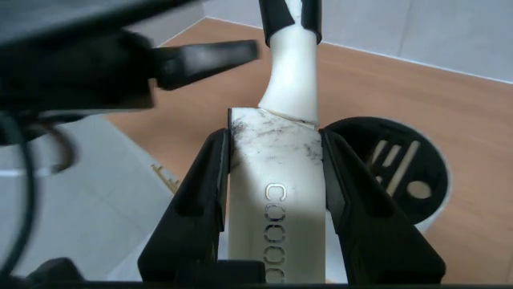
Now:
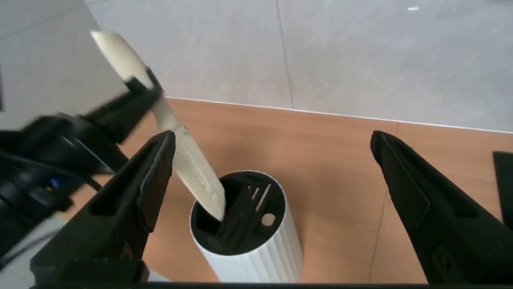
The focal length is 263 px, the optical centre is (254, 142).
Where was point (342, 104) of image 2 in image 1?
[474, 59]
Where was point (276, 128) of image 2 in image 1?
[372, 76]
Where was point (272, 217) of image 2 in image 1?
[426, 188]
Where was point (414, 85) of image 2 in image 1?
out of view
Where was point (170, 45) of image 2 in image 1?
out of view
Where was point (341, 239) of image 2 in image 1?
[459, 228]
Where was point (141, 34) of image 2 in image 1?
out of view
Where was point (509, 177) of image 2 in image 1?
out of view
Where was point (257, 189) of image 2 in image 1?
[397, 146]
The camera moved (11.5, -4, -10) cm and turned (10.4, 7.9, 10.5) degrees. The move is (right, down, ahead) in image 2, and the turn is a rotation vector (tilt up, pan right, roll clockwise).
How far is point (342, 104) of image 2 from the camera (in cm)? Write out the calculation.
Match in image 1: (474, 59)
Lens distortion: small
With the camera's turn undone = (474, 59) rotated by (-10.4, -7.9, -10.5) degrees = (399, 84)
Parallax in x = 399 - 342 = 57 px
Pixels from centre = 399 - 254 = 145 px
Depth = (focal length * move right - pixels from centre * move ahead) / parallax = (263 * 11.5 - 145 * (-10)) / 57 = (3024.5 - (-1450)) / 57 = 4474.5 / 57 = 78.5 cm
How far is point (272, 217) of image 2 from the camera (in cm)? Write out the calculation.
Match in image 1: (426, 188)
Lens distortion: small
With the camera's turn undone = (426, 188) rotated by (-10.4, -7.9, -10.5) degrees = (393, 205)
Parallax in x = 393 - 272 = 121 px
Pixels from centre = 393 - 254 = 139 px
Depth = (focal length * move right - pixels from centre * move ahead) / parallax = (263 * 11.5 - 139 * (-10)) / 121 = (3024.5 - (-1390)) / 121 = 4414.5 / 121 = 36.5 cm
